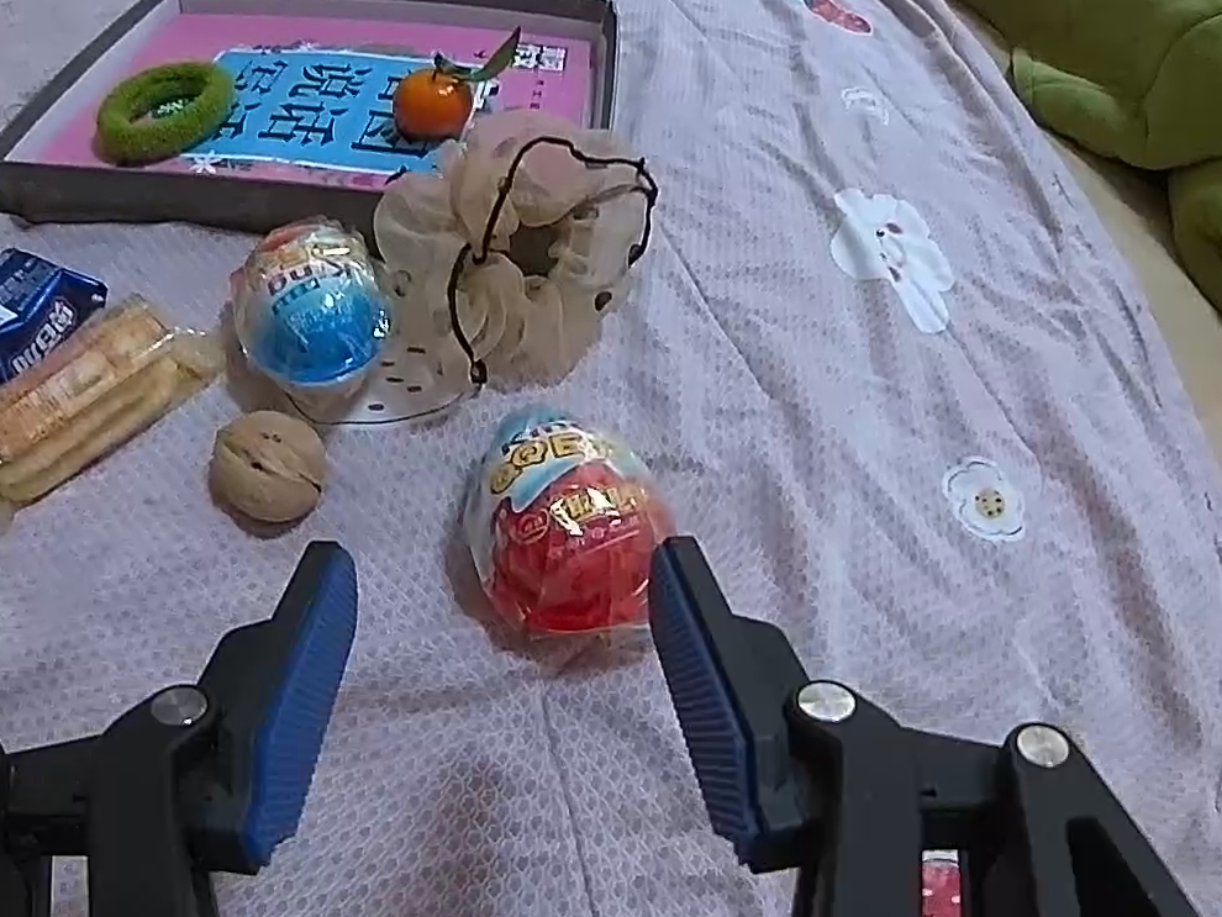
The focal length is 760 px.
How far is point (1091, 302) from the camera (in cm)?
32.0
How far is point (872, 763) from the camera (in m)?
0.064
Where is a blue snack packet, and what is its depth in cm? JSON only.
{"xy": [17, 305], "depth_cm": 24.7}
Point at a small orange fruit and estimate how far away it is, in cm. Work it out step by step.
Position in the image: (428, 110)
Opposite edges: (393, 103), (472, 103)
Size in the image = 472 - 393 = 79 px
Actual size ≈ 3.8 cm
Distance from the camera = focal length · actual size / size in the image = 760 · 3.8 / 79 = 36.6 cm
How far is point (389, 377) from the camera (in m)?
0.253
